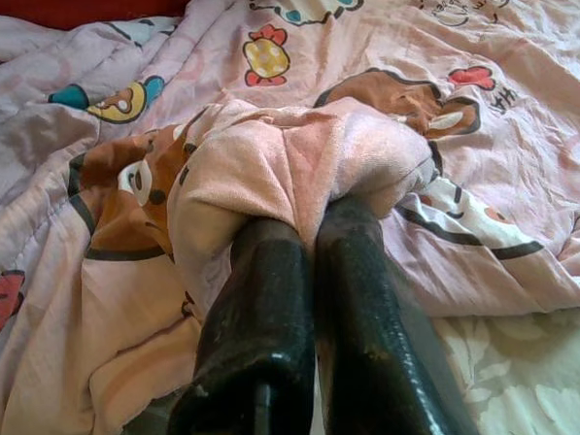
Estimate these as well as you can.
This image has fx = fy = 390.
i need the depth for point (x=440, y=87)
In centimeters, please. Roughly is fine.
about 50 cm
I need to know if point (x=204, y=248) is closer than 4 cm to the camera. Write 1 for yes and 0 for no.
0
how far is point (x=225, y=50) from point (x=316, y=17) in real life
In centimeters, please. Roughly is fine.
about 17 cm
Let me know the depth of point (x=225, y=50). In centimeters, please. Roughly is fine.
about 53 cm
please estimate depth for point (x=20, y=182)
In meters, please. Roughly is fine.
about 0.36 m
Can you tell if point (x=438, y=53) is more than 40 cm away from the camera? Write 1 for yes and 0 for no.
1
